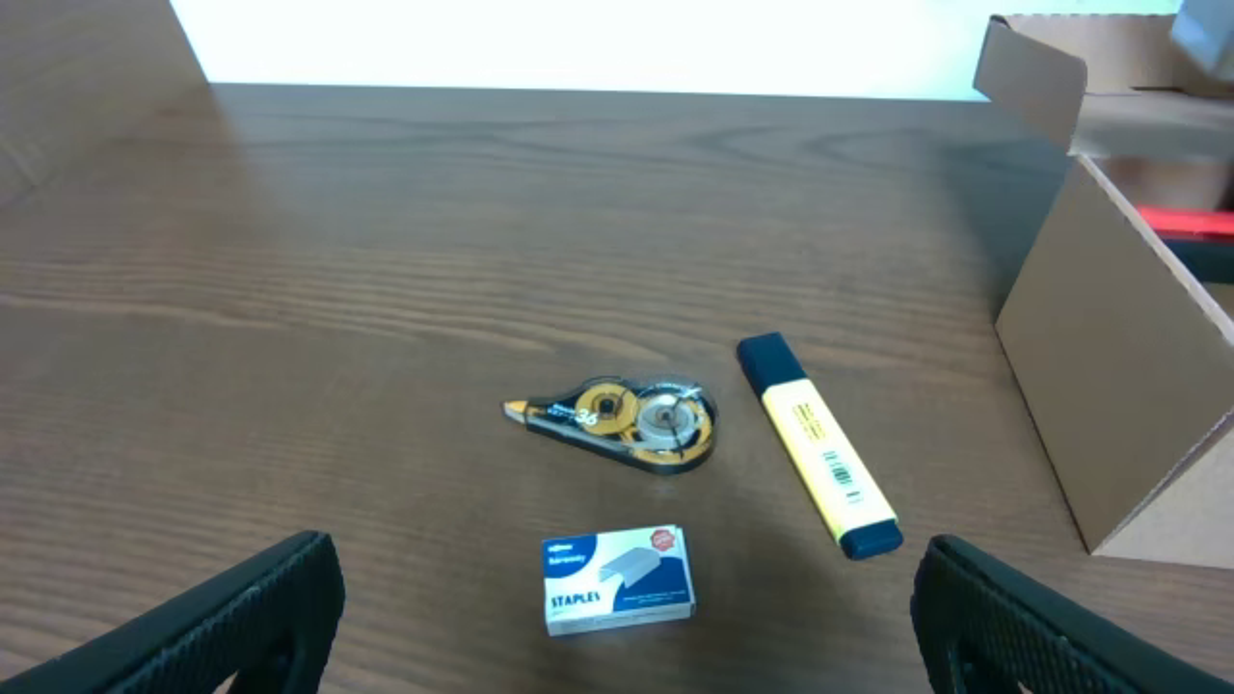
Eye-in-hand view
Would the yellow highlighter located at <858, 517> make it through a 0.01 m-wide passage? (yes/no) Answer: No
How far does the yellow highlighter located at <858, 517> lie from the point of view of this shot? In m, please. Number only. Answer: 0.239
